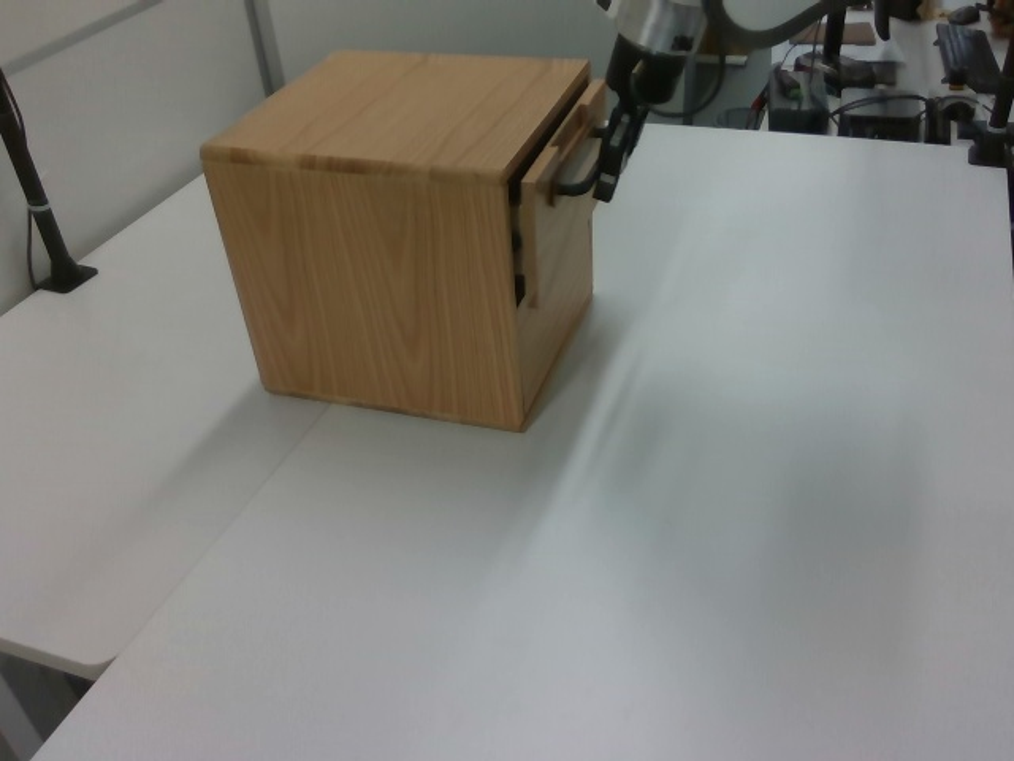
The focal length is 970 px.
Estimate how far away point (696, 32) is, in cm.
93.9
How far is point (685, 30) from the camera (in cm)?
93.0
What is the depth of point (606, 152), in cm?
100.3
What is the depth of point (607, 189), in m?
1.065
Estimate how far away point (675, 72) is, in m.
0.968
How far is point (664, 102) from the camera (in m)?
0.987
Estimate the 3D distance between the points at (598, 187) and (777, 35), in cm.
28.7
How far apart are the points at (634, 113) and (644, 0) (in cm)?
11.0
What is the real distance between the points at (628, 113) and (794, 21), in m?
0.214
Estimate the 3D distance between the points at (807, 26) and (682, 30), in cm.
14.5
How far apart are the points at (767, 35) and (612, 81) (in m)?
0.197
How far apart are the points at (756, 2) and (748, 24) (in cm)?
2.0
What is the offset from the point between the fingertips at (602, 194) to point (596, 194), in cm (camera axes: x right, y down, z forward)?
-0.8, 0.1, -0.6
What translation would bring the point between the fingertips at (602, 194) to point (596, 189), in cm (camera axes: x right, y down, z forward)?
-0.9, -0.2, -1.7
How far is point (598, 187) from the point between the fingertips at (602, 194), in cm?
2.0
